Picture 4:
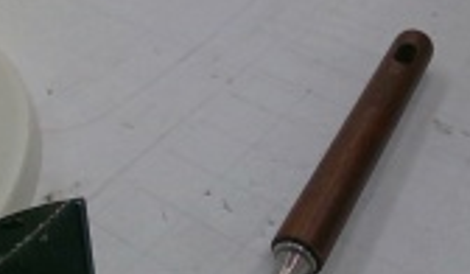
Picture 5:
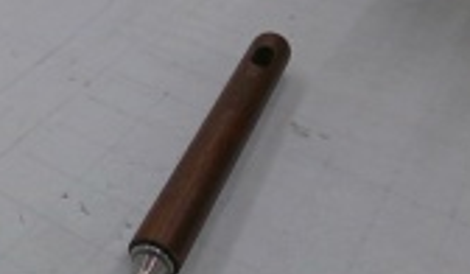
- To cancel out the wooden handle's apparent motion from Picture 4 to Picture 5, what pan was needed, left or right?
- left
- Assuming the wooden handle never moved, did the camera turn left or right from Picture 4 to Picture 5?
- right
